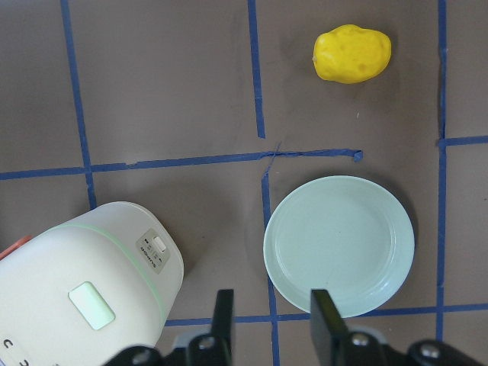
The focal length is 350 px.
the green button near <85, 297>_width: 1.0 in
